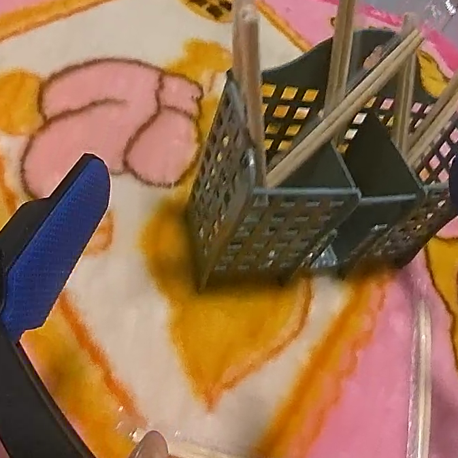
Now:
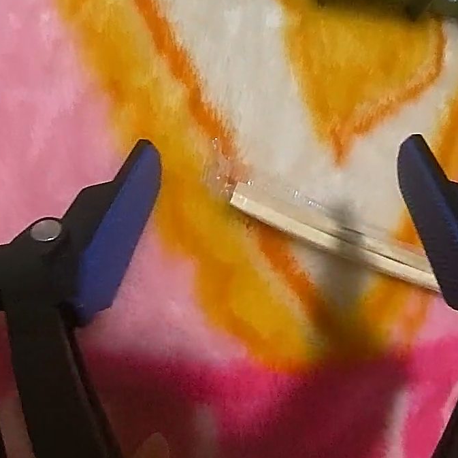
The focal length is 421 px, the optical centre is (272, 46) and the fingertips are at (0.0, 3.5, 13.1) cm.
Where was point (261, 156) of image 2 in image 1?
[153, 411]
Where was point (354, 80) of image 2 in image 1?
[224, 349]
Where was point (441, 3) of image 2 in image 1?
[306, 269]
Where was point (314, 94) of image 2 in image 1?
[191, 365]
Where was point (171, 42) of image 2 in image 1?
[88, 340]
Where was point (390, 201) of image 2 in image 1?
[251, 430]
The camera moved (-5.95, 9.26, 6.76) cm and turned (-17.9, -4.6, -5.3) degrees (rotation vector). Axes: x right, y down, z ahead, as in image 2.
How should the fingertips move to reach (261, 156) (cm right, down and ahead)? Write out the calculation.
In image 1: (153, 411)
Lens distortion: too large to triangulate
Depth ≈ 14.1 cm
Right of the camera = (x − centre x) × depth ÷ focal length = (261 − 272) × 14.1 ÷ 421 = -0.4 cm
Down from the camera = (y − centre y) × depth ÷ focal length = (156 − 46) × 14.1 ÷ 421 = 3.7 cm
From the fingertips = (right, down, depth) − fingertips = (-0.4, 3.7, 14.1) − (0.0, 3.5, 13.1) = (-0.4, 0.2, 1.0) cm
Would the fingertips close on that exact spot? maybe
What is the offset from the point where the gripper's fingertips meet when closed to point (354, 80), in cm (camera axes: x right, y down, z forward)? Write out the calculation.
In image 1: (224, 349)
Lens distortion: too large to triangulate
Depth ≈ 17.9 cm
Right of the camera = (x − centre x) × depth ÷ focal length = (354 − 272) × 17.9 ÷ 421 = 3.5 cm
Down from the camera = (y − centre y) × depth ÷ focal length = (80 − 46) × 17.9 ÷ 421 = 1.4 cm
From the fingertips = (right, down, depth) − fingertips = (3.5, 1.4, 17.9) − (0.0, 3.5, 13.1) = (3.5, -2.1, 4.8) cm
Would the fingertips close on that exact spot? no
